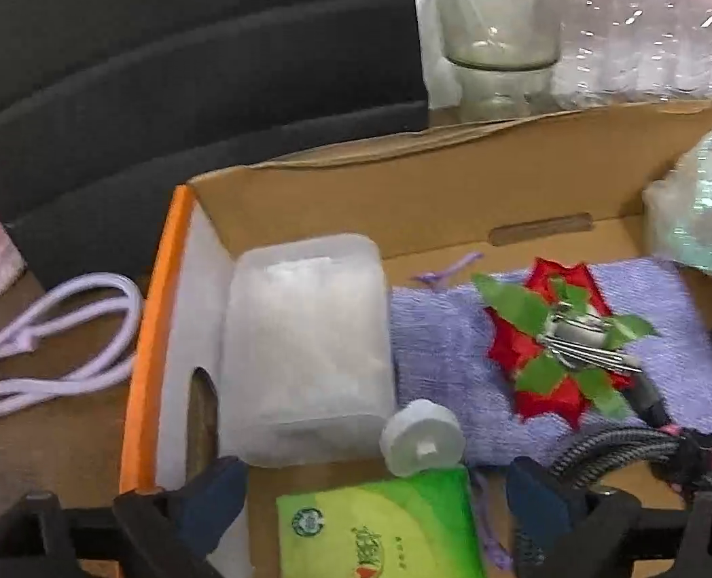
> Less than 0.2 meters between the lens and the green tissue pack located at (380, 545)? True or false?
True
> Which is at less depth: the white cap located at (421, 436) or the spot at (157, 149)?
Of the white cap located at (421, 436) and the spot at (157, 149), the lower depth value goes to the white cap located at (421, 436).
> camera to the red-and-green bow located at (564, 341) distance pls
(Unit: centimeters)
The red-and-green bow located at (564, 341) lies at roughly 16.6 centimeters from the camera.
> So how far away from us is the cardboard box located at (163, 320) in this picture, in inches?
Relative to the camera, the cardboard box located at (163, 320) sits at a depth of 6.3 inches.
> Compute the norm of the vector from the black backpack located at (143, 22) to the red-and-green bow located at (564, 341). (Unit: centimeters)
Measured point to point, the black backpack located at (143, 22) and the red-and-green bow located at (564, 341) are 22.4 centimeters apart.
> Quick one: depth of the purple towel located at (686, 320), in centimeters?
Measured from the camera, the purple towel located at (686, 320) is 19.1 centimeters away.
